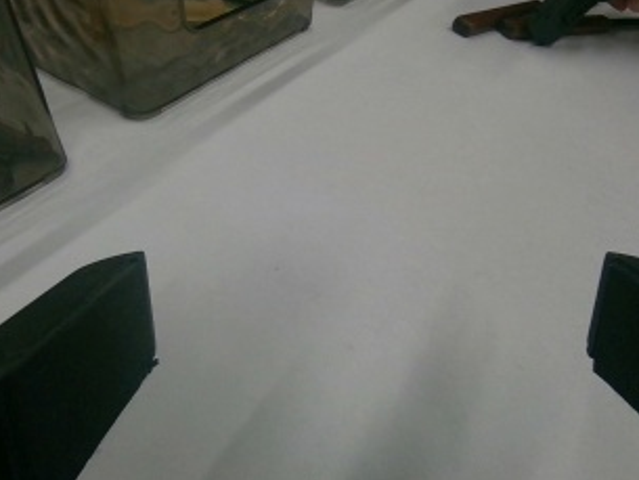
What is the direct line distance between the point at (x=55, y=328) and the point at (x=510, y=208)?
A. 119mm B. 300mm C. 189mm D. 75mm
C
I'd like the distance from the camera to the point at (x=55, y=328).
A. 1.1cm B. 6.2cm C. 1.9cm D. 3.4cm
B
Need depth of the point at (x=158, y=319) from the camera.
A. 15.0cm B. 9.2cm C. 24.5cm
A
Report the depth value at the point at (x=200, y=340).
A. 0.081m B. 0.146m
B
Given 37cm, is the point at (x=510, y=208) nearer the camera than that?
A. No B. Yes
B
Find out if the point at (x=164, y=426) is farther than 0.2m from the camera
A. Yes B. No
B
